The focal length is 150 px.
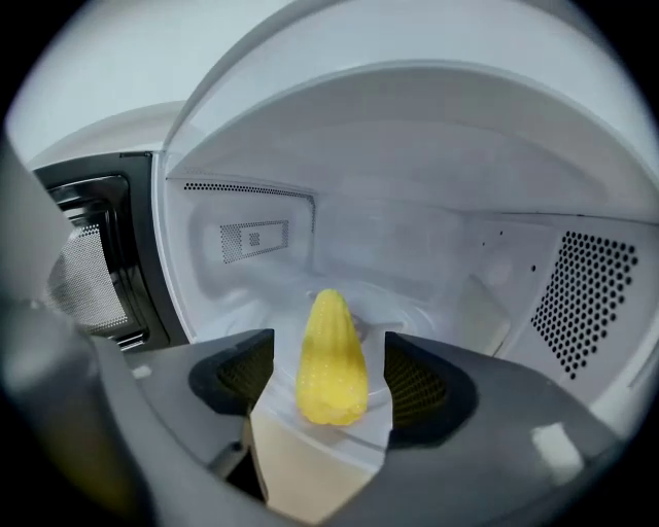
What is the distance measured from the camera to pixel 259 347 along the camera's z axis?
7.1 centimetres

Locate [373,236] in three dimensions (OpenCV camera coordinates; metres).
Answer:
(0.085, -0.043, 0.298)

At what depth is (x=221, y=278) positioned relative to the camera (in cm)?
19.0

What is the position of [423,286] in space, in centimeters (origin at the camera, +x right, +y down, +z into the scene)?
(16.7, 5.1, 25.0)

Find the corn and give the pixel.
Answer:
(332,361)

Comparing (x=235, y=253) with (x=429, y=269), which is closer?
(x=235, y=253)

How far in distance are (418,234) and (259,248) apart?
283mm

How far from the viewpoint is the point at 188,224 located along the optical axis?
12.8 cm

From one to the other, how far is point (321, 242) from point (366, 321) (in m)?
0.206

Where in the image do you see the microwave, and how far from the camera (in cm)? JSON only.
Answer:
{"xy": [412, 232], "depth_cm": 25.9}

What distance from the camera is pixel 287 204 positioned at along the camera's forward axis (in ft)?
0.886

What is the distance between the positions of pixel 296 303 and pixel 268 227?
14.0 centimetres

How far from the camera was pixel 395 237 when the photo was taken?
0.277m

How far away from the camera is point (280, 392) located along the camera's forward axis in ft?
0.361

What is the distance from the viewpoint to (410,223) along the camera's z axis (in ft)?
0.844

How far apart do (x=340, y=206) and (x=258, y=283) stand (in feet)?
0.714

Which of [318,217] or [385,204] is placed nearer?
[385,204]

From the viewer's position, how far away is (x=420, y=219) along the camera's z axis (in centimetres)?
24.6

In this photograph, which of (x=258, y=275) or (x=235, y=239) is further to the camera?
(x=258, y=275)
